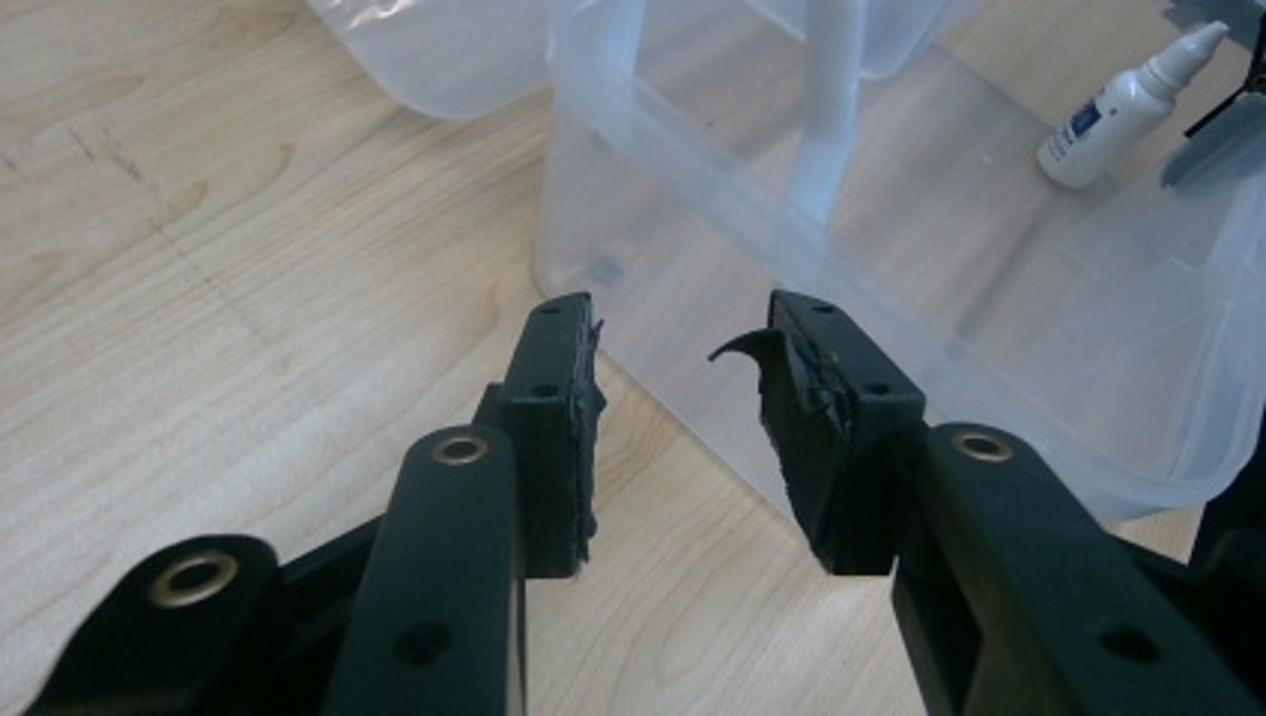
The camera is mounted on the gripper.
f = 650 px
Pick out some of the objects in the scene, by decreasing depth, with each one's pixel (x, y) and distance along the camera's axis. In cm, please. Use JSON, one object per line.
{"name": "white plastic bottle", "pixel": [1133, 102], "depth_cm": 29.6}
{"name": "clear plastic bin", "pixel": [694, 171], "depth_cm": 14.8}

